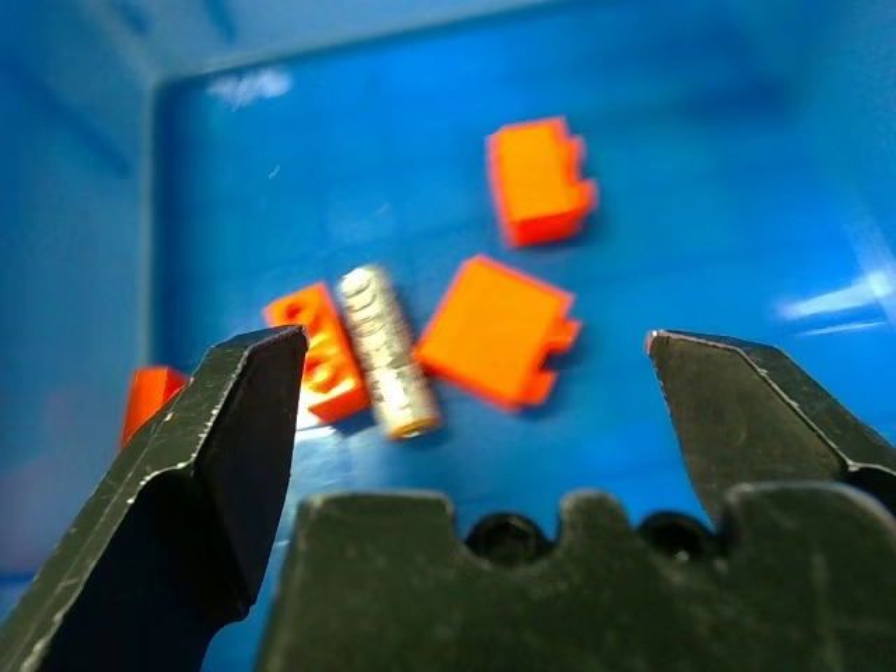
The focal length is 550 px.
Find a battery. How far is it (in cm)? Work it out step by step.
Location: (385, 350)
Edges: (359, 268), (414, 436)
Span in the image = √((414 − 359)² + (436 − 268)²) = 177 px
Physical span ≈ 5.1 cm
Depth = focal length × physical span ÷ span in the image = 550 × 5.1 ÷ 177 = 15.8 cm
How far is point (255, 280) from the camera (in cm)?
18.0
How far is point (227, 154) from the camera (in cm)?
19.7
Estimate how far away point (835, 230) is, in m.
0.166
